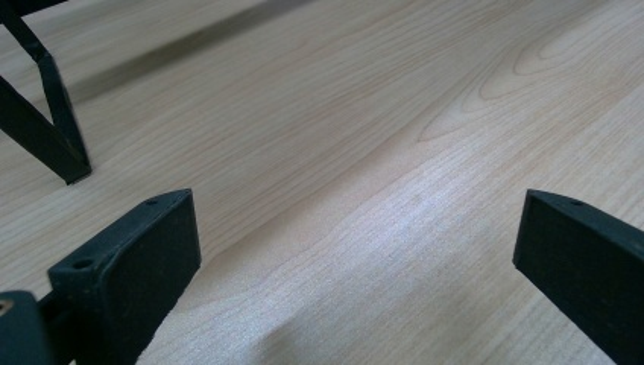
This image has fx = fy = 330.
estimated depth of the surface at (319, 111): 18.7 cm
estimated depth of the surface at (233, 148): 17.8 cm
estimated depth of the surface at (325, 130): 17.6 cm
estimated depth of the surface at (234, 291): 12.5 cm
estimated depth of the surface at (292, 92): 20.3 cm
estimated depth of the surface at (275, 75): 21.9 cm
